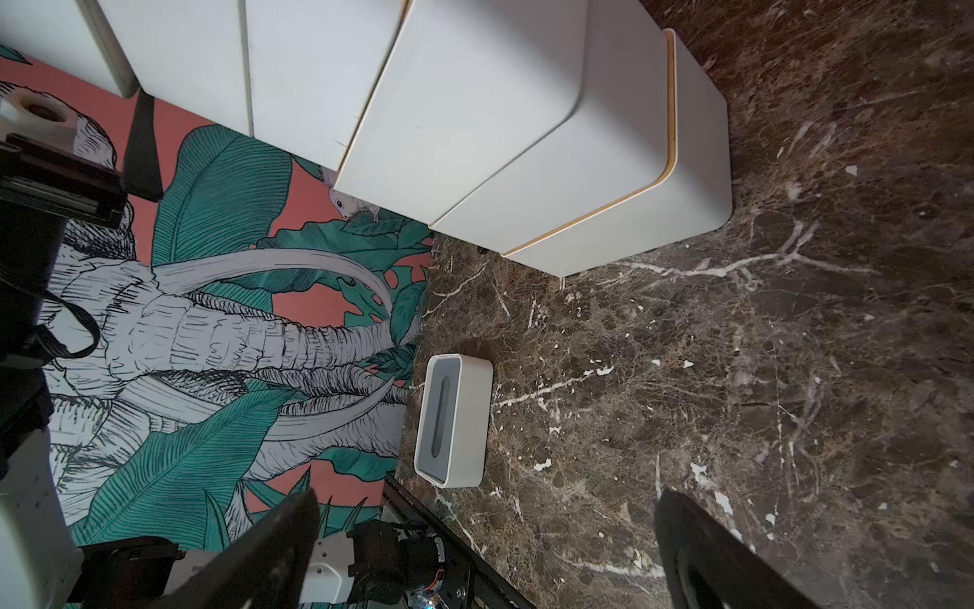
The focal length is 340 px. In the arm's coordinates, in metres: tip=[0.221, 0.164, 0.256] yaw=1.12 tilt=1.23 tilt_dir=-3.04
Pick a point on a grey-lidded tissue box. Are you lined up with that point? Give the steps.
Grey-lidded tissue box: pixel (451, 438)
Going straight down, the gripper lands at: (802, 505)
Error right in the image ≈ -0.358 m
Error up in the image ≈ 0.073 m
Image right, in the arm's axes = (cos(yaw), sin(yaw)) = (cos(1.12), sin(1.12)) = (0.436, 0.900)
Image up, in the arm's axes = (-sin(yaw), cos(yaw)) = (-0.900, 0.436)
Move = error right × image right + error up × image up = -0.358 × (0.436, 0.900) + 0.073 × (-0.900, 0.436) = (-0.222, -0.290) m
New position = tip + move = (0.221, 0.164) + (-0.222, -0.290) = (-0.001, -0.126) m
Length of the move = √((-0.222)² + (-0.290)²) = 0.365 m
Lined up (within 0.02 m)? 0.365 ≥ 0.02, so no
